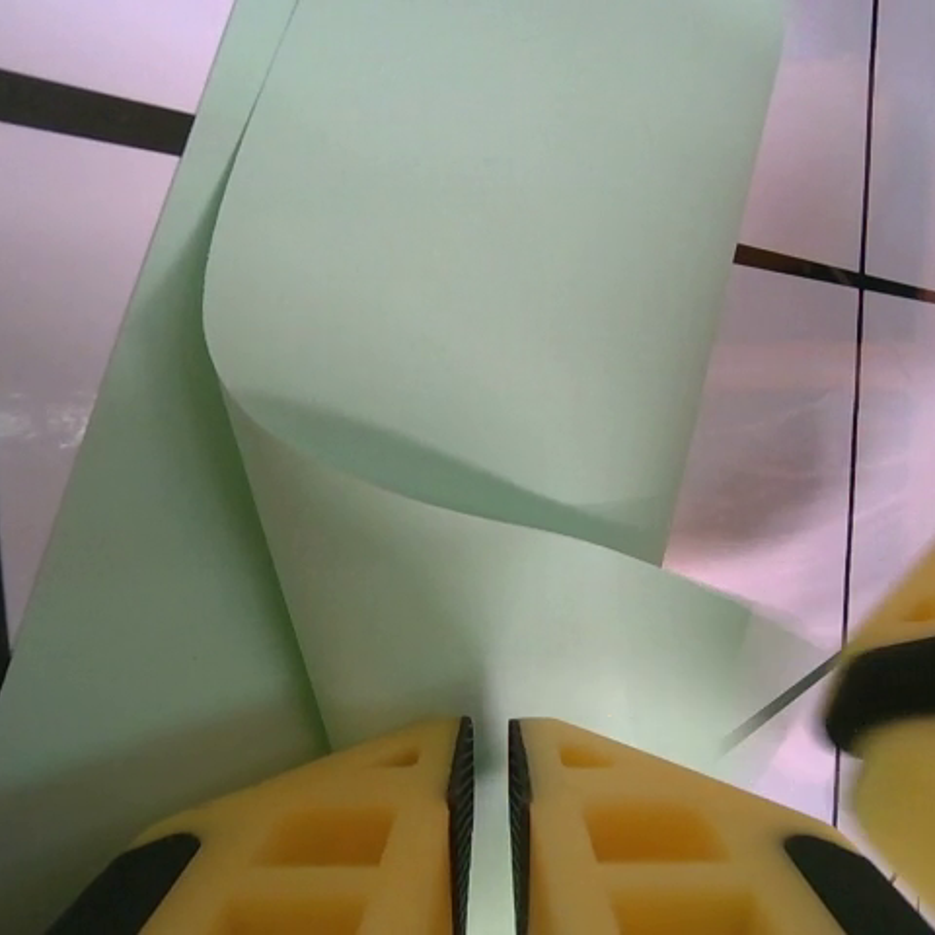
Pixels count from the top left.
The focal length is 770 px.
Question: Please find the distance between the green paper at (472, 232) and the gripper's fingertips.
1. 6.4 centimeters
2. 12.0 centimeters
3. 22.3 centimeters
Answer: 1. 6.4 centimeters

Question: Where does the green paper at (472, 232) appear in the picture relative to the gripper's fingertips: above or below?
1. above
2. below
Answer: 1. above

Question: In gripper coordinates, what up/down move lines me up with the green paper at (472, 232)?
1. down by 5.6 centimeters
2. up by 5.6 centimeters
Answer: 2. up by 5.6 centimeters

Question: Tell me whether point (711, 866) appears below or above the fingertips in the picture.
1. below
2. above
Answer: 1. below

